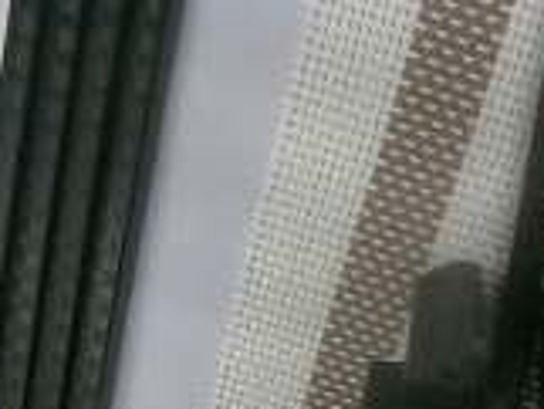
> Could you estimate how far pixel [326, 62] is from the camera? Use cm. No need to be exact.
10 centimeters
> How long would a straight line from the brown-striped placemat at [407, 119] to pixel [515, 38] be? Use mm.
18 millimeters
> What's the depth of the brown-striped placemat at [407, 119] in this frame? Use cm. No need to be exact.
10 centimeters
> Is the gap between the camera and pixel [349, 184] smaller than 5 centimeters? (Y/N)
N
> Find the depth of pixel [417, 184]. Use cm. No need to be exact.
10 centimeters
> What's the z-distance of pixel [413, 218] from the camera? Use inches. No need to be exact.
4 inches
